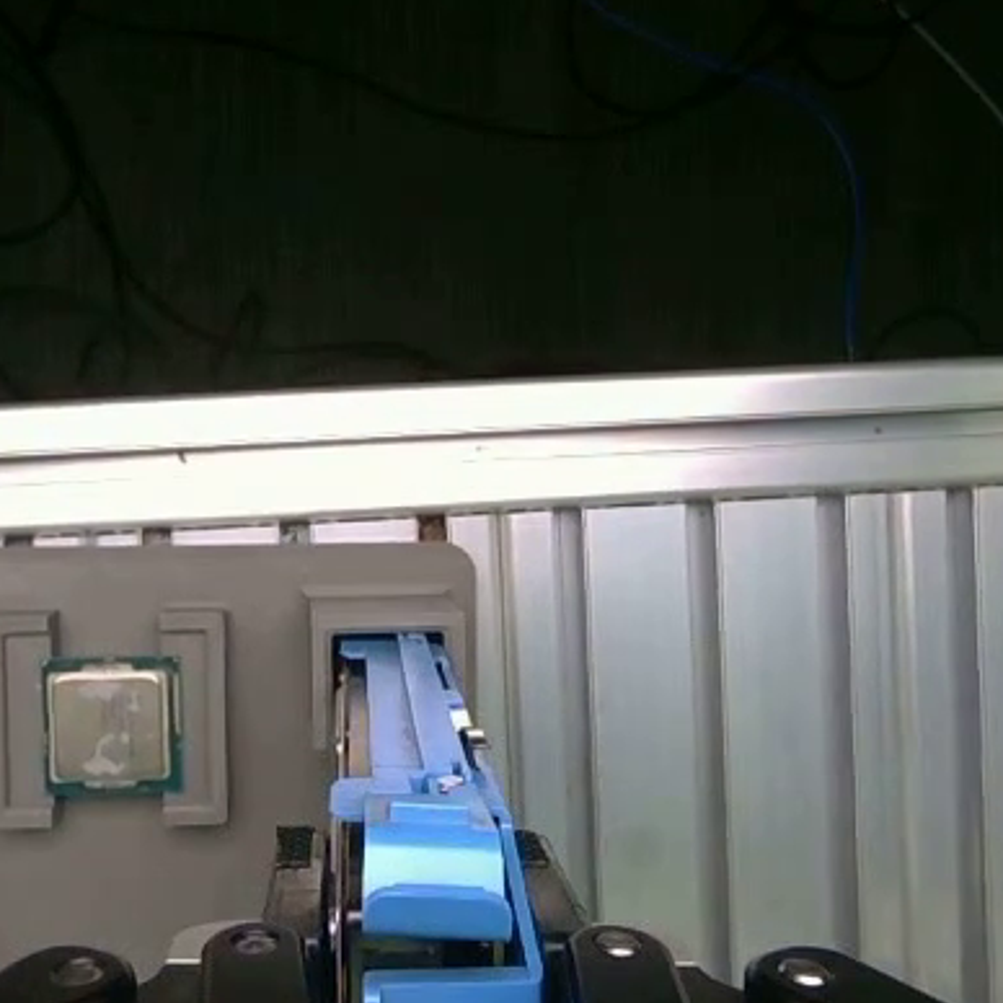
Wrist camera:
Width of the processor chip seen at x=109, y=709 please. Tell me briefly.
The span of the processor chip seen at x=109, y=709 from edge to edge is 3.5 cm.
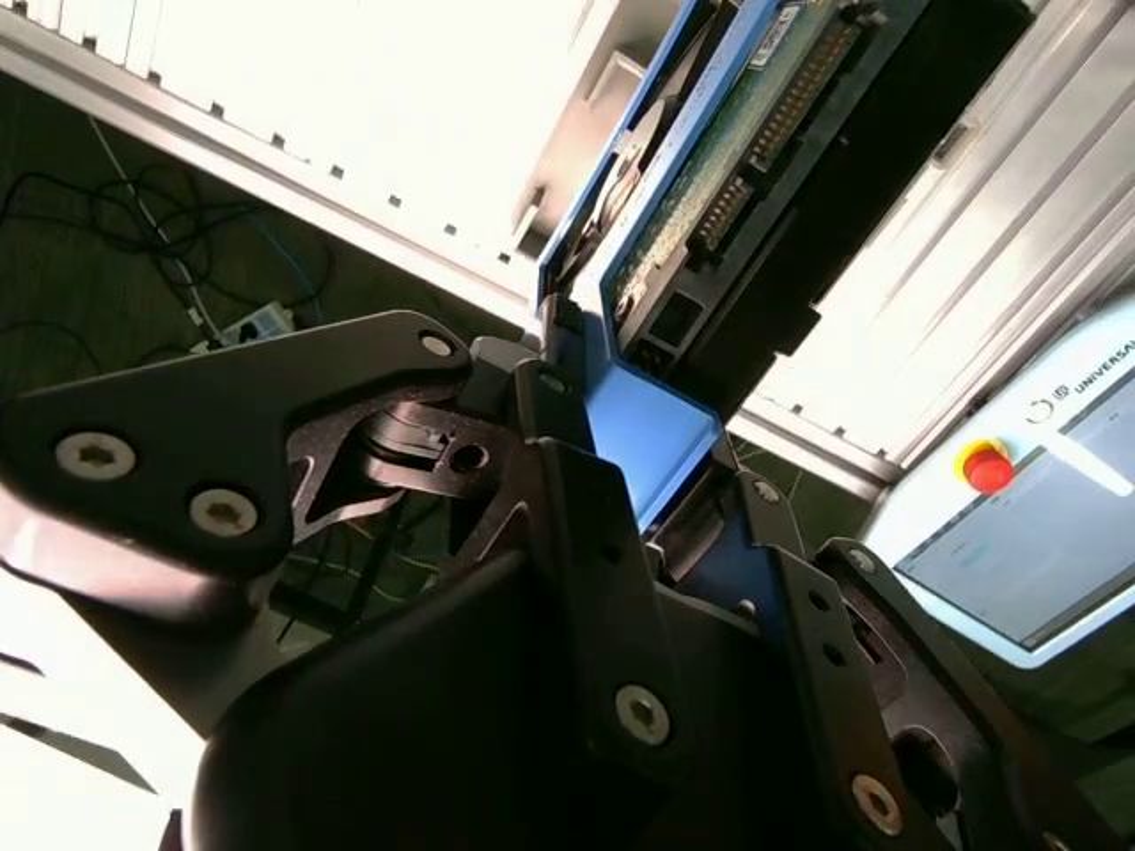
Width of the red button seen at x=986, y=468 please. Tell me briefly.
The span of the red button seen at x=986, y=468 from edge to edge is 2.9 cm.
